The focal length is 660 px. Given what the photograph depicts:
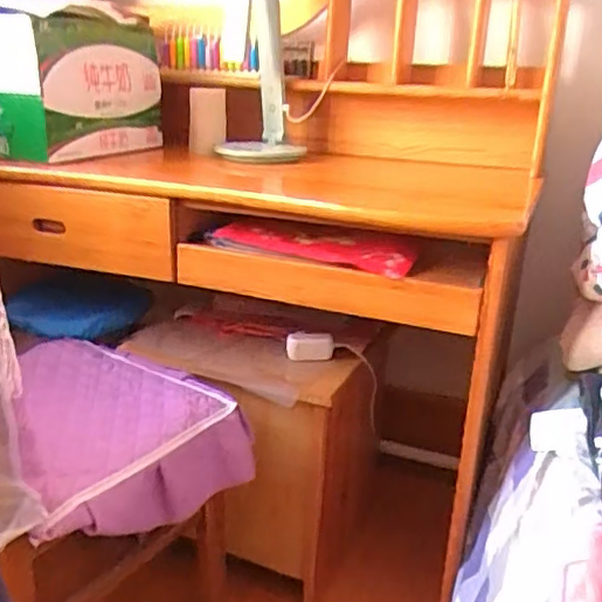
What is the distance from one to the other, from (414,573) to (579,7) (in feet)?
3.962

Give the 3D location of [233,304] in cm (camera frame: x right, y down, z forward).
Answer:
(-13.2, 0.7, 127.9)

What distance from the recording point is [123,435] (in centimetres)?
93.6

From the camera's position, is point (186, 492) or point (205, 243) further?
point (205, 243)

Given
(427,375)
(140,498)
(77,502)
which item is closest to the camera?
(77,502)

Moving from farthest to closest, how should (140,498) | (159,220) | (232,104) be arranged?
(232,104) > (159,220) > (140,498)

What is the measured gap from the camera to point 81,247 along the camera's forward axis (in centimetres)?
116.1

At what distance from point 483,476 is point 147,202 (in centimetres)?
72.9

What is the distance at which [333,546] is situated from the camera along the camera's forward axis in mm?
1230

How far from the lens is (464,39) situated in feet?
4.795

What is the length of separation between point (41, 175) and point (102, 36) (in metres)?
0.258

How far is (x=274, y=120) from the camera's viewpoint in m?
1.385

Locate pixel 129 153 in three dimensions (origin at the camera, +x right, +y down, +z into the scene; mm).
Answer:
(-349, -299, 1335)

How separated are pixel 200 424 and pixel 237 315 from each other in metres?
0.349

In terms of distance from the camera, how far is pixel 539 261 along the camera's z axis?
1.310 meters

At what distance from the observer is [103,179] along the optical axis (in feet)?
3.629

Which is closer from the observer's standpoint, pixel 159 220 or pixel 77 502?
pixel 77 502

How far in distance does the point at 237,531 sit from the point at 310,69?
0.953 m

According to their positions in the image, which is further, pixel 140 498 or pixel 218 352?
pixel 218 352

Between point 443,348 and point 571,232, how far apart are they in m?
0.430

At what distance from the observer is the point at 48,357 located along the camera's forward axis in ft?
3.888

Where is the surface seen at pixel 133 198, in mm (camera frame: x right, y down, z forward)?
(-277, -170, 1088)

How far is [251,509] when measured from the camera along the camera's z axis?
1186 millimetres
